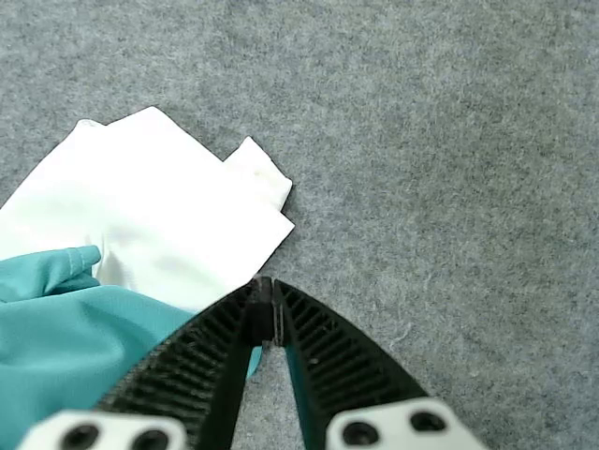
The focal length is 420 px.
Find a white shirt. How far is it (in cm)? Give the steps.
Pixel: (160, 220)
Edge pixels: (32, 171), (283, 239)
Apparent span = √((283 − 32)² + (239 − 171)²) = 260 px
True span ≈ 14.1 cm
Depth = focal length × true span / apparent span = 420 × 14.1 / 260 = 22.8 cm
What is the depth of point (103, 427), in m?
0.072
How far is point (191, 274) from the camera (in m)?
0.232
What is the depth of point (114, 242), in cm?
23.1
